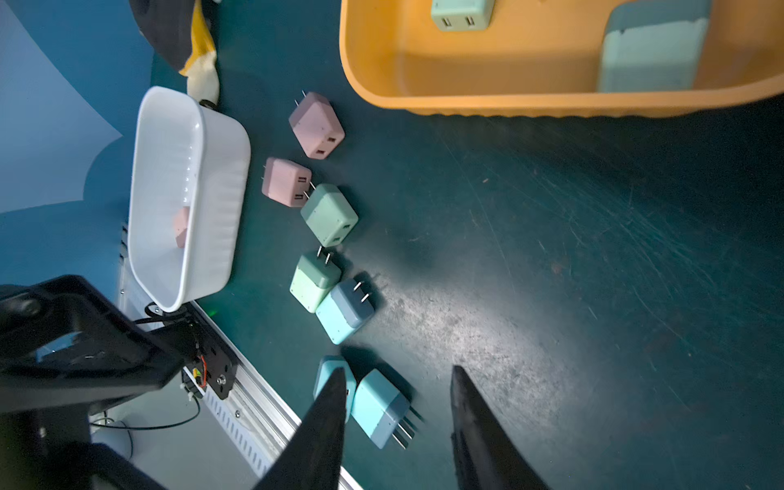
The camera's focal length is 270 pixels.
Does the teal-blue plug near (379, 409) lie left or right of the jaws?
Left.
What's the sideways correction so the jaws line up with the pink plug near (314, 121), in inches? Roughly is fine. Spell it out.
Three inches to the left.
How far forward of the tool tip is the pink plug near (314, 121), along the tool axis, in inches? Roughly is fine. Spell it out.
Nine inches.
